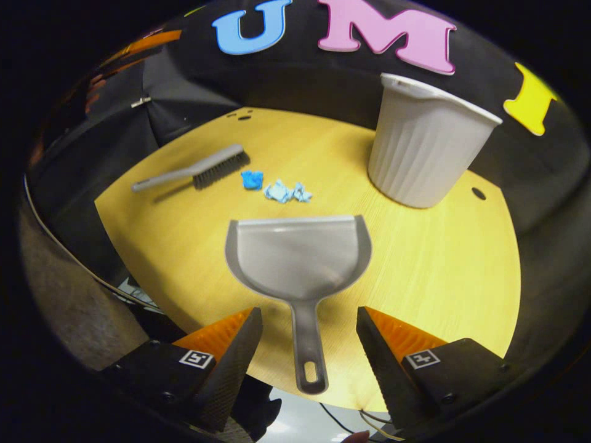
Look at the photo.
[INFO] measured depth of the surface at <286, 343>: 21.0 centimetres
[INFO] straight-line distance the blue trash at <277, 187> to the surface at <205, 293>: 25.0 centimetres
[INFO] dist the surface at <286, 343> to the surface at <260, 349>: 3.7 centimetres
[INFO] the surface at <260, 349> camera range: 20.3 centimetres
